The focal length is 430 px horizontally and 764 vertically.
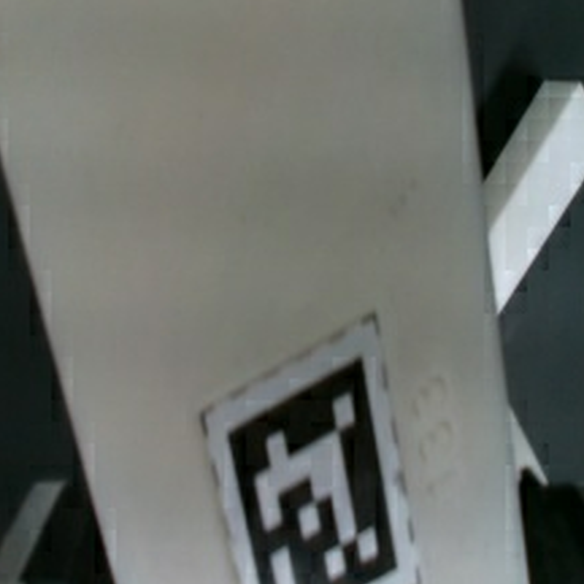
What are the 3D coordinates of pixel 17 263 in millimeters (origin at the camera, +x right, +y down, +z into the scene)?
(-150, -9, 235)

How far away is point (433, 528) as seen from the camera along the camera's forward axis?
0.211 feet

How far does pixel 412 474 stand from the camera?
63mm

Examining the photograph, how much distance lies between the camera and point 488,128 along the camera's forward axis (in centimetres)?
21.9

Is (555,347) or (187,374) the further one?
(555,347)

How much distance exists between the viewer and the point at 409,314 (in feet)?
0.196

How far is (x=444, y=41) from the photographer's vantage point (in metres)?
0.055

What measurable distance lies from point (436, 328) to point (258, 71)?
3.1 cm

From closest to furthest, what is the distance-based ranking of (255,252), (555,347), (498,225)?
(255,252)
(498,225)
(555,347)

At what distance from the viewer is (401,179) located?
0.188ft

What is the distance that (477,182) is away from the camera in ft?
0.191

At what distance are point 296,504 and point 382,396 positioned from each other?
1.6 cm

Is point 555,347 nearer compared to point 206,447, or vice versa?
point 206,447

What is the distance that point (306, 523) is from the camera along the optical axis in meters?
0.064

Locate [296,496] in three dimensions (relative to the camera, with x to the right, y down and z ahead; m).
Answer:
(0.001, 0.017, 0.063)

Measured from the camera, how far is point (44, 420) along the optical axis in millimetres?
248

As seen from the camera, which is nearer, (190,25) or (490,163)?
(190,25)

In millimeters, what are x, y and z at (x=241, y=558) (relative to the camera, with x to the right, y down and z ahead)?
(-8, 23, 65)

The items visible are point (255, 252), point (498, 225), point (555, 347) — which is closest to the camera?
point (255, 252)
